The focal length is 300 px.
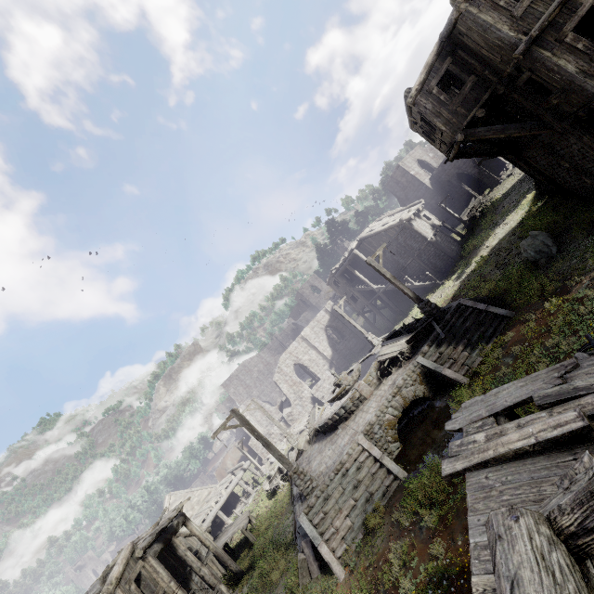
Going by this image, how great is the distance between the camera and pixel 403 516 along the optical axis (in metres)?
9.09

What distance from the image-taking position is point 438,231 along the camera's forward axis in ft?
99.0

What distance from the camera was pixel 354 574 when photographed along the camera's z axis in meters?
9.30

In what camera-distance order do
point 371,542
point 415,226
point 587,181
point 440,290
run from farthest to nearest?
point 415,226 > point 440,290 > point 587,181 > point 371,542

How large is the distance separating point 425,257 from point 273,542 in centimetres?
2663

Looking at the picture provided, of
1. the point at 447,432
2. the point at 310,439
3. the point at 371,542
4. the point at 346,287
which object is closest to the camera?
the point at 371,542

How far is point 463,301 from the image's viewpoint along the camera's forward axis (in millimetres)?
14188

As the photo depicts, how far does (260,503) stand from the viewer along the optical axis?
23688 mm

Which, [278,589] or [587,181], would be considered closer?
[278,589]

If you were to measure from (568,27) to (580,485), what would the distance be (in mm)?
13196

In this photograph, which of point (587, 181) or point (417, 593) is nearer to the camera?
point (417, 593)

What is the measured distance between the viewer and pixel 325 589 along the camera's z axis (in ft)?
32.0

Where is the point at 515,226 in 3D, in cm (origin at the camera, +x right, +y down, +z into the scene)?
(1568, -503, 2131)

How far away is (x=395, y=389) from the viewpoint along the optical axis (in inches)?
512

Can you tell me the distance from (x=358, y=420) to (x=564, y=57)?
15.2 metres

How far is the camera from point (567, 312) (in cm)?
959

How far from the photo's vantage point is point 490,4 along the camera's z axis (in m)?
9.62

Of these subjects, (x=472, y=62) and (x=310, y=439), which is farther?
(x=310, y=439)

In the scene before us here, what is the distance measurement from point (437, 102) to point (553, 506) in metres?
14.9

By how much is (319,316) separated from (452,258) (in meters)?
18.2

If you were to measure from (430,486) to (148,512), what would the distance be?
7611 centimetres

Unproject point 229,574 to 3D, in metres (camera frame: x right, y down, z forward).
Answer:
(-3.93, 16.18, 17.34)

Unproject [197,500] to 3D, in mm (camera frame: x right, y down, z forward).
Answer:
(-9663, 19731, 28766)
